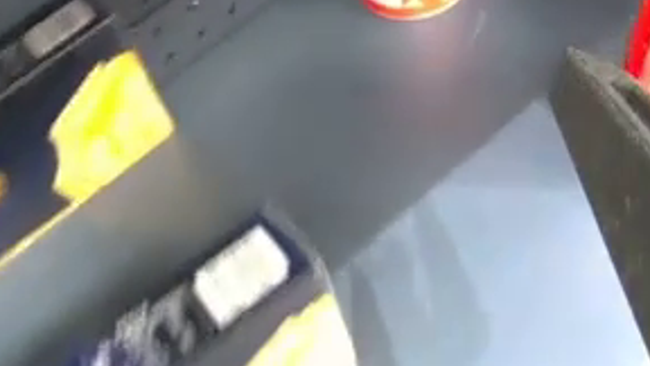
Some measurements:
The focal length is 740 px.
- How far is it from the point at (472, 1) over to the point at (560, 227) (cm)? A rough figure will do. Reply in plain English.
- The point at (472, 1) and the point at (560, 227) are 15cm apart.
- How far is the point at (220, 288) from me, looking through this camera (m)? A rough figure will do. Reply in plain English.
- Relative to the camera, the point at (220, 288) sits at a depth of 0.27m.
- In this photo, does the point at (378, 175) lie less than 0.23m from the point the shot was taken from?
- nope
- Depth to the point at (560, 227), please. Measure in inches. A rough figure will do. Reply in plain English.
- The distance between the lens and the point at (560, 227) is 15in.
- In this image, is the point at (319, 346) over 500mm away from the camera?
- nope
